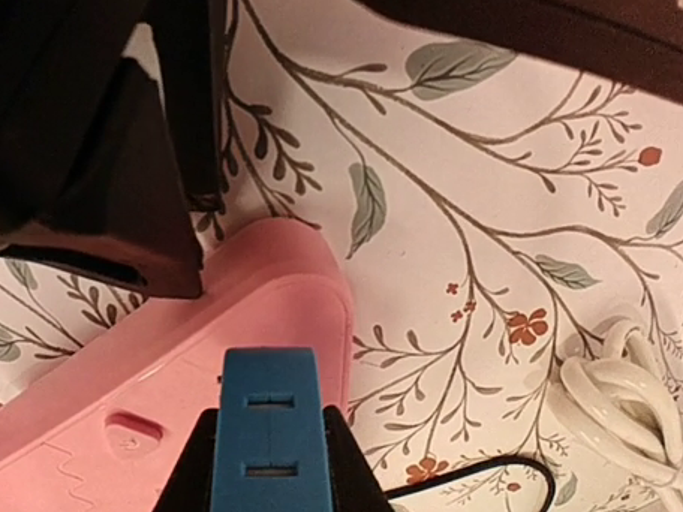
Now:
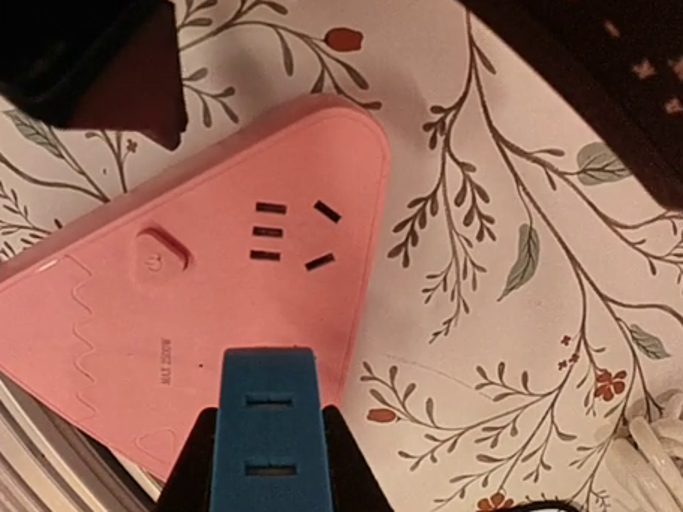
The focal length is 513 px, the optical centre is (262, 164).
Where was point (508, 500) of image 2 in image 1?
[441, 463]
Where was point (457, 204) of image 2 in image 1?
[259, 156]
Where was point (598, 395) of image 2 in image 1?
[515, 341]
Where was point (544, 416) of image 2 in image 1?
[452, 374]
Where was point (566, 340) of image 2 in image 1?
[453, 288]
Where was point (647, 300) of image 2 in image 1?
[551, 223]
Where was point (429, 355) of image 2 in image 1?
hidden
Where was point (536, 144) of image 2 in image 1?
[344, 63]
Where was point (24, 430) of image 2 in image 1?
out of view
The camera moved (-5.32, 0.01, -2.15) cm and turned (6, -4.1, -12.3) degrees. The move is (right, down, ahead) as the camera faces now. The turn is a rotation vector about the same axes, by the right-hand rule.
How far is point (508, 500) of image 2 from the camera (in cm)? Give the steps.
Match in image 1: (441, 463)
Lens distortion: too large to triangulate
Depth by eye ≈ 16.9 cm
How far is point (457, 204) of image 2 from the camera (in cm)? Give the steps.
Match in image 1: (259, 156)
Lens distortion: too large to triangulate
Depth by eye ≈ 15.2 cm
